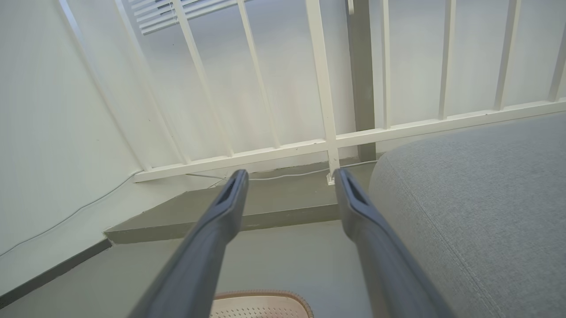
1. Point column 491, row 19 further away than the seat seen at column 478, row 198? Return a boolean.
True
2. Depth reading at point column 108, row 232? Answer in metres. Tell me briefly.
Point column 108, row 232 appears at a camera distance of 0.908m.
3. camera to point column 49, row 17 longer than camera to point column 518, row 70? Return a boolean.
False
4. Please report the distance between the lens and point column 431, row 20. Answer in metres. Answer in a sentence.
In this image, the depth of point column 431, row 20 is roughly 0.790m.
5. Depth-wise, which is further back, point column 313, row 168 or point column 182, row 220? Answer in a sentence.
Of point column 313, row 168 and point column 182, row 220, the one sitting further away is point column 313, row 168.
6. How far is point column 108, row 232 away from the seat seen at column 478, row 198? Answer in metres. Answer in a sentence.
As the crow flies, point column 108, row 232 to the seat seen at column 478, row 198 is 1.224m.
